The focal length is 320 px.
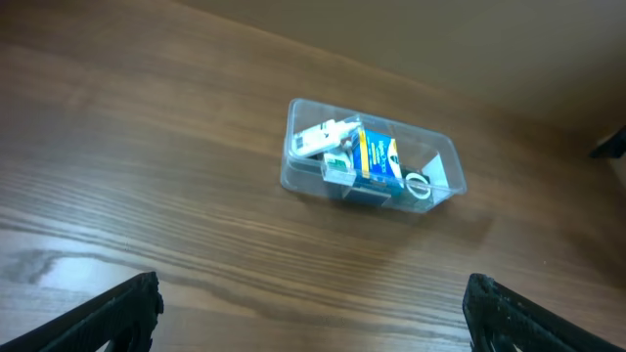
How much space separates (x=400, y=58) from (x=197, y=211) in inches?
24.74

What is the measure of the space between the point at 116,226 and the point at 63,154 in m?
0.142

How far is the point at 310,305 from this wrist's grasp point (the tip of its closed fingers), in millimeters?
383

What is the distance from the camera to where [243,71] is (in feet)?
2.192

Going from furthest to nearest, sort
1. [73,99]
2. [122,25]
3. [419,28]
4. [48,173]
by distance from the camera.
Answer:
[419,28] → [122,25] → [73,99] → [48,173]

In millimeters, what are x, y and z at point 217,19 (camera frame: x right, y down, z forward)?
(-228, -371, 743)

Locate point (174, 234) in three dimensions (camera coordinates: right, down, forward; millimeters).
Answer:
(-196, 81, 444)

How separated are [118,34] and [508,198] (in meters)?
0.888

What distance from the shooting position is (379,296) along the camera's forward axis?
0.486m

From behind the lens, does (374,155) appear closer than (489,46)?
Yes

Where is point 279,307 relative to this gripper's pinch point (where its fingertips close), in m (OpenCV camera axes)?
(-0.047, 0.145, 0.338)

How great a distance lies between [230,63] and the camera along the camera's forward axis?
67.2 centimetres

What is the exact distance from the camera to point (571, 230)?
71.6 centimetres

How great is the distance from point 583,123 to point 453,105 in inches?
17.59

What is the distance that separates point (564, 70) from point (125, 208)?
3.361 feet

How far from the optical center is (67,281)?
0.375 metres

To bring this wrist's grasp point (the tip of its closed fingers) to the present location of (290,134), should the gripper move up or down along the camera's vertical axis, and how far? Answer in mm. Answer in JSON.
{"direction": "up", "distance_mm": 96}

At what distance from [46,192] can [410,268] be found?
54.7 centimetres

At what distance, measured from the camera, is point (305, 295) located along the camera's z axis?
0.453m

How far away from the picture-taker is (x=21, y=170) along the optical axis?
0.426 meters

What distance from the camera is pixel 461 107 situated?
0.855 meters

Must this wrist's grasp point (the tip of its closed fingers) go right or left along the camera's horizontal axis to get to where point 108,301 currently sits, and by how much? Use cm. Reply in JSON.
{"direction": "left", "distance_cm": 4.7}

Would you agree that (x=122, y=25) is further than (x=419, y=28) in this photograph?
No

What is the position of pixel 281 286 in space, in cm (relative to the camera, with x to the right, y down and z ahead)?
(-4.7, 15.5, 45.0)

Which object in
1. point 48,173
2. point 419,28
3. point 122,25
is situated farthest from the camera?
point 419,28

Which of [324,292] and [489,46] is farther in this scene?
[489,46]

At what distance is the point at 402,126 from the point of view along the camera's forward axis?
0.573 metres
